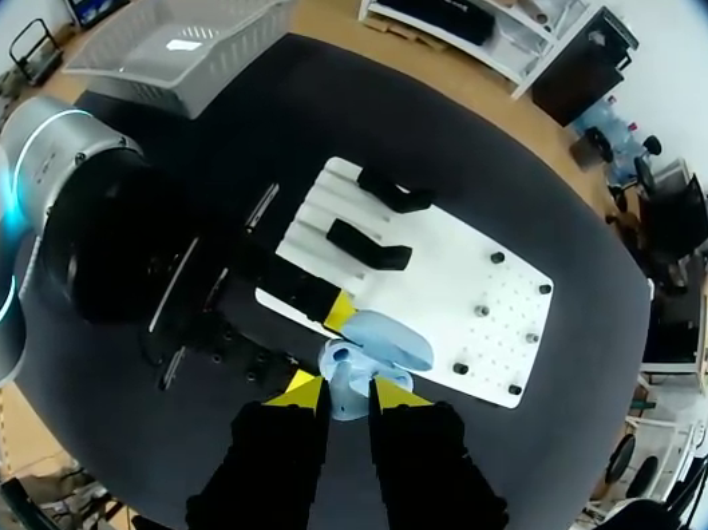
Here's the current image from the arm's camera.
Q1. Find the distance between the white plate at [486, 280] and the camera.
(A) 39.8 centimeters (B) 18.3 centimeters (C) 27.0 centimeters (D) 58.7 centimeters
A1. (C) 27.0 centimeters

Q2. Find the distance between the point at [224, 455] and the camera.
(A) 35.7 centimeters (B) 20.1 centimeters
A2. (B) 20.1 centimeters

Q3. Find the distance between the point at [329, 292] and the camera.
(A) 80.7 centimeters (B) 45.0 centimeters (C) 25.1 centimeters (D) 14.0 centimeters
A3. (D) 14.0 centimeters

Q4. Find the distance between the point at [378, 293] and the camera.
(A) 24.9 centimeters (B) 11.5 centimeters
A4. (A) 24.9 centimeters

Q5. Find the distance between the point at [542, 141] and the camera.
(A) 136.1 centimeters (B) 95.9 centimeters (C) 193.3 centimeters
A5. (A) 136.1 centimeters

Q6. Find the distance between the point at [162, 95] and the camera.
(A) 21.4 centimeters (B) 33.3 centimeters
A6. (A) 21.4 centimeters

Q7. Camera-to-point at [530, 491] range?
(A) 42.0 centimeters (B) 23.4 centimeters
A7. (B) 23.4 centimeters

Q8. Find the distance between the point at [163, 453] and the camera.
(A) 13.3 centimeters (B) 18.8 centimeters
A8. (B) 18.8 centimeters

